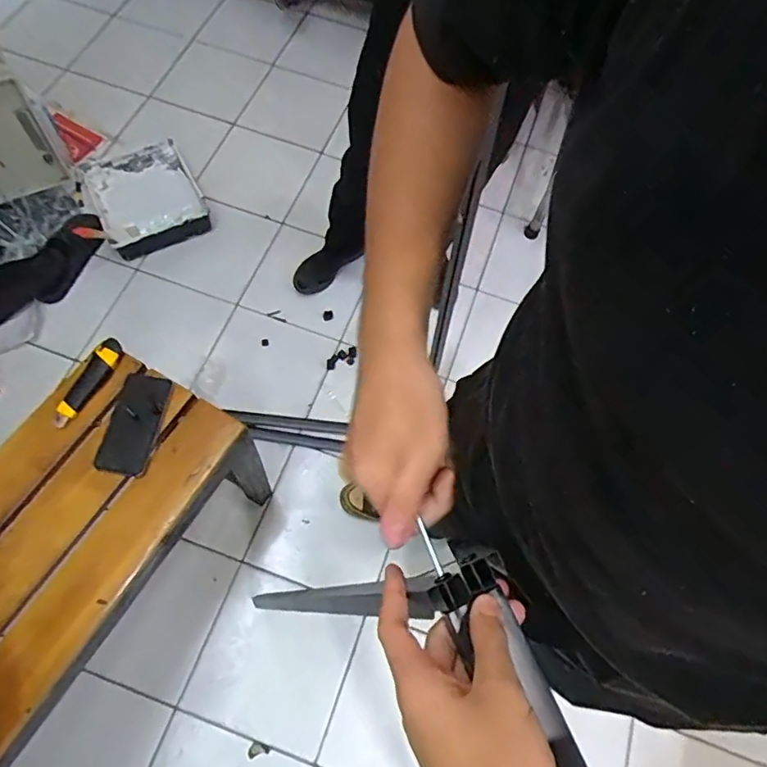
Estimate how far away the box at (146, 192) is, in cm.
156.5
